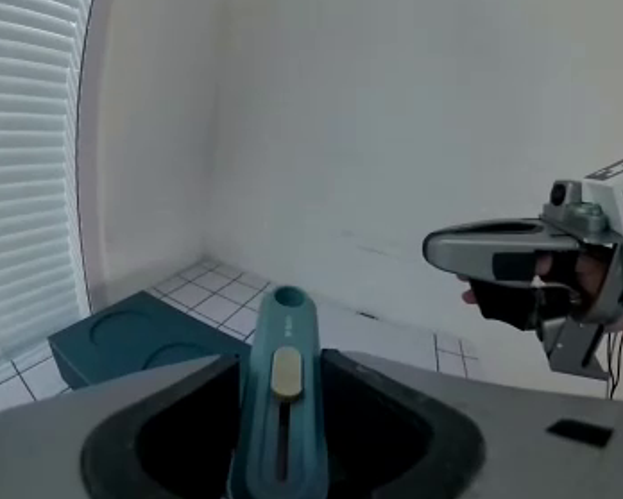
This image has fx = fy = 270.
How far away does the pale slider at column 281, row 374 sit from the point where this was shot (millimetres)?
~96 millimetres.

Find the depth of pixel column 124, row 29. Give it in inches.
~10.0 inches.

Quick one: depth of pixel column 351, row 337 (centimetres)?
~45.3 centimetres.

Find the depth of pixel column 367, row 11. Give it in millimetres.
~369 millimetres.

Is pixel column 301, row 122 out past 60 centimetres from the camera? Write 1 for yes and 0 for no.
0

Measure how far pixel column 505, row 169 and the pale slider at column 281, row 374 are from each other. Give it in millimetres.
~474 millimetres.

